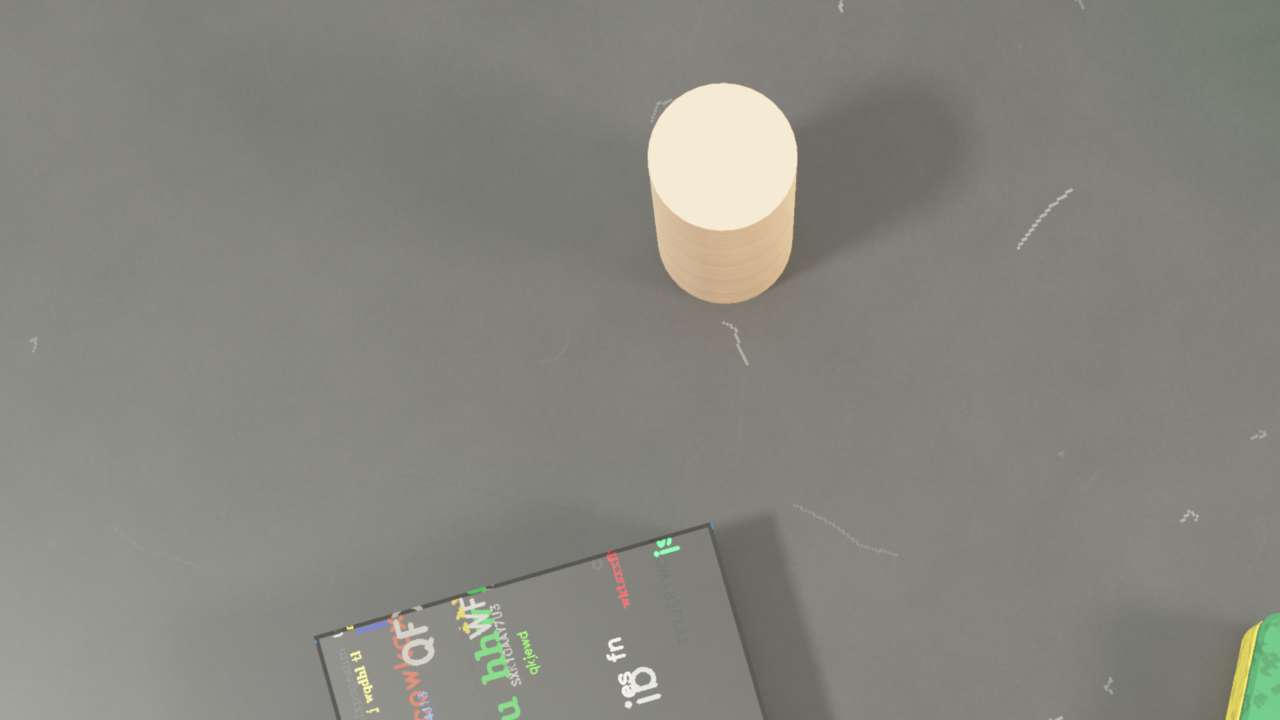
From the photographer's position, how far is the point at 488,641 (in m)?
0.771

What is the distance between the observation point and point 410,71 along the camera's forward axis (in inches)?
32.02

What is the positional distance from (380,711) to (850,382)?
103mm

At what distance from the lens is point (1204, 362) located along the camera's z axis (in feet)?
2.635

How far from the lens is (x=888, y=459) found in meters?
0.802

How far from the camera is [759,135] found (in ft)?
2.392

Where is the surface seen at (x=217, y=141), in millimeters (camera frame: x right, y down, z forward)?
(-75, -39, 812)

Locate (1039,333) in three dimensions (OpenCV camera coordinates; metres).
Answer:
(0.070, -0.005, 0.804)

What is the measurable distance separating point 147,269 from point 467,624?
0.092 metres

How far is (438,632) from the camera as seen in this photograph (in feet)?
2.529

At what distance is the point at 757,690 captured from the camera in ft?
2.522

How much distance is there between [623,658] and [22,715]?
11.0cm

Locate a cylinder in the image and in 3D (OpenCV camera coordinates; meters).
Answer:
[723, 191], at (0.013, -0.027, 0.728)

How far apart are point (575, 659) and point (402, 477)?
0.055m

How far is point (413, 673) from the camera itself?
30.32 inches
